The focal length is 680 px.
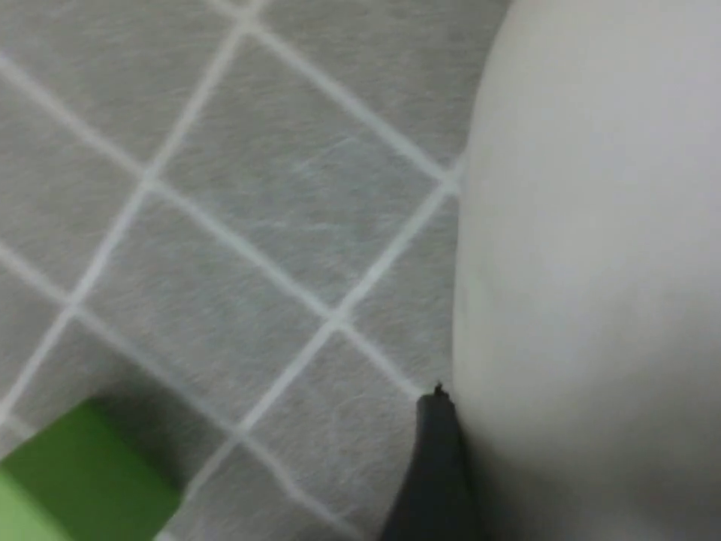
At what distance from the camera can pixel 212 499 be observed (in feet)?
0.548

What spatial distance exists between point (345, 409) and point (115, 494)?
5.6 centimetres

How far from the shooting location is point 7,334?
166mm

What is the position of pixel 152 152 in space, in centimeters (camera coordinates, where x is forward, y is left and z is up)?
(14.5, 4.4, 2.5)

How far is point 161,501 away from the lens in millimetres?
163

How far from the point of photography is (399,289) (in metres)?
0.143

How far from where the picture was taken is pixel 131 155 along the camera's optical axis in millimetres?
147

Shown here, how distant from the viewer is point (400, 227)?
139 mm

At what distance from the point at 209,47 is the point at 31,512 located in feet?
0.330

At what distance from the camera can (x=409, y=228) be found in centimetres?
13.9

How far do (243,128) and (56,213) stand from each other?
0.163 ft

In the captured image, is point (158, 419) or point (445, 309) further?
point (158, 419)

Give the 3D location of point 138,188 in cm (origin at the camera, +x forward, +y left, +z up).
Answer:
(14.8, 4.8, 1.8)

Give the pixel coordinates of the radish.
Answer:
(638,262)

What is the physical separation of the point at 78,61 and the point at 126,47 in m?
0.012

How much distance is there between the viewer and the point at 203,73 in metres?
0.138
